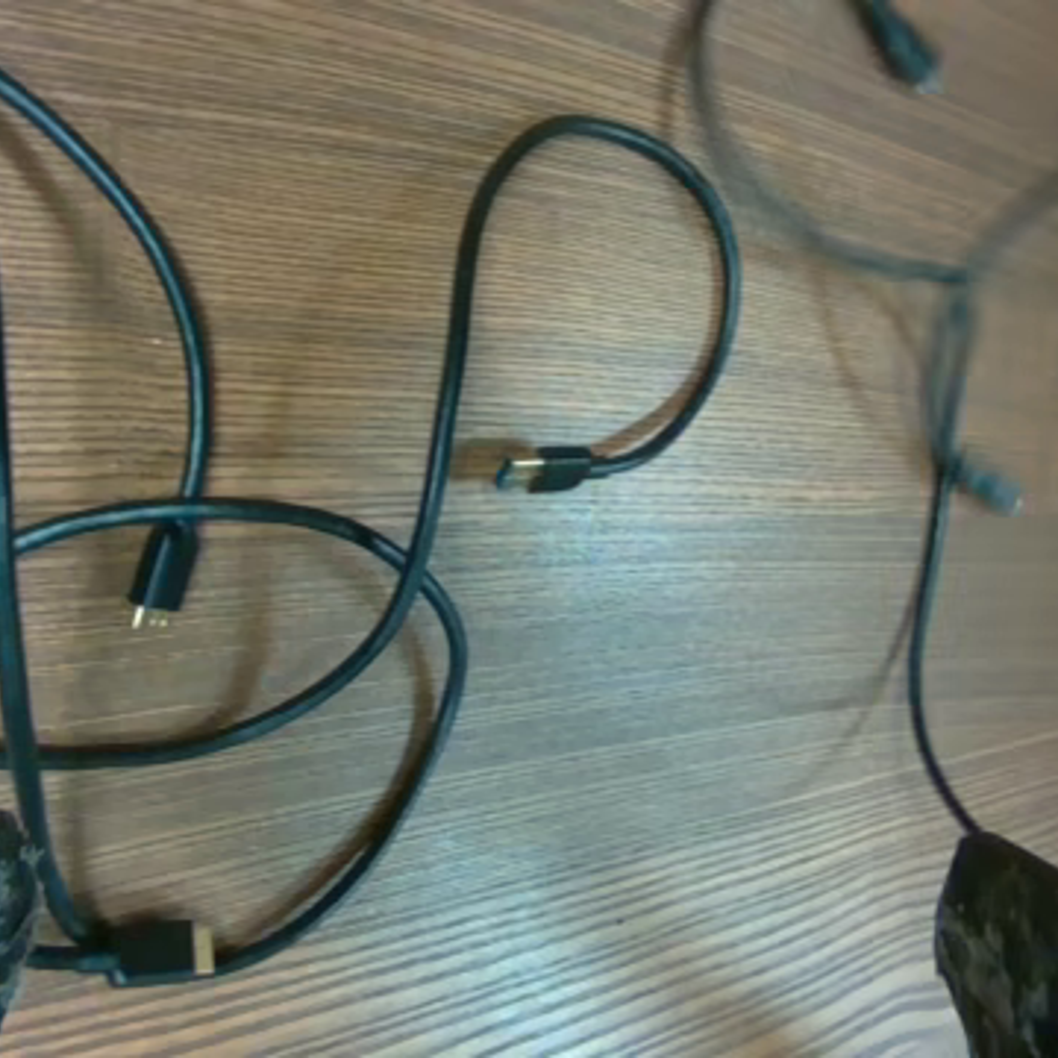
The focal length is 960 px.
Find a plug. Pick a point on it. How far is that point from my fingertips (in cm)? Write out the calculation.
Where the fingertips would meet: pixel (490, 869), depth ≈ 9.5 cm
Plug: pixel (166, 562), depth ≈ 24.3 cm
Forward = object depth − fingertip depth = 24.3 − 9.5 = 14.8 cm
Right of the fingertips ≈ -8.4 cm
Down from the fingertips ≈ -2.6 cm
Total distance = √(forward² + right² + down²) = √(14.8² + (-8.4)² + (-2.6)²) = 17.2 cm
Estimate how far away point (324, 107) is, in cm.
25.7
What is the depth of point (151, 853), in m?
0.255
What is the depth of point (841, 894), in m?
0.422
